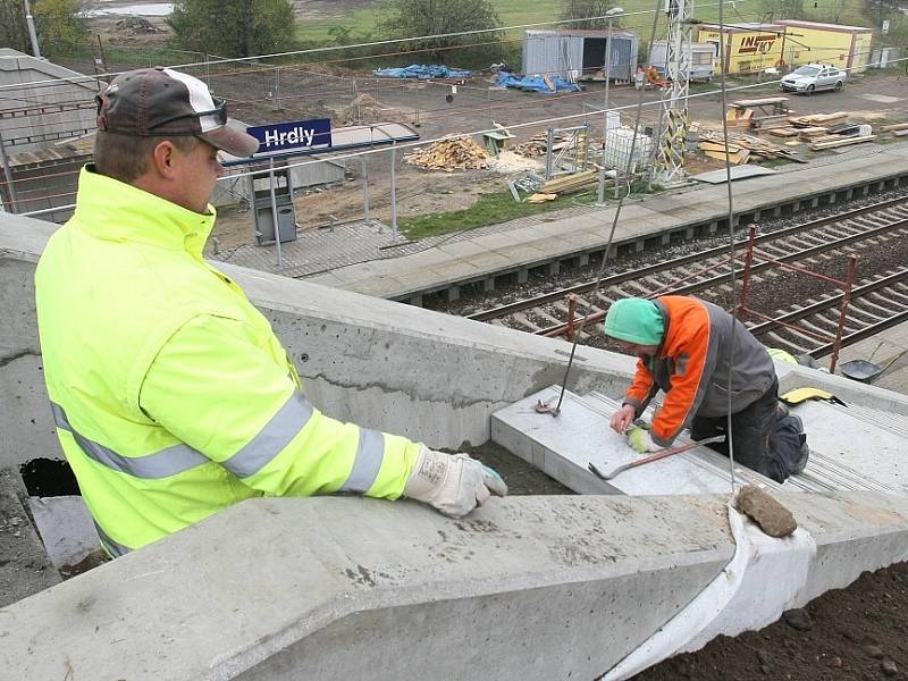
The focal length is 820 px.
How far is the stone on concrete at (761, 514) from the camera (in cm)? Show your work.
Endpoints: (738, 489), (792, 534)
Real size ≈ 30.4 cm
Size in the image = √((792 - 738)² + (534 - 489)²) = 70 px
Depth = focal length × real size / size in the image = 820 × 30.4 / 70 = 356.1 cm
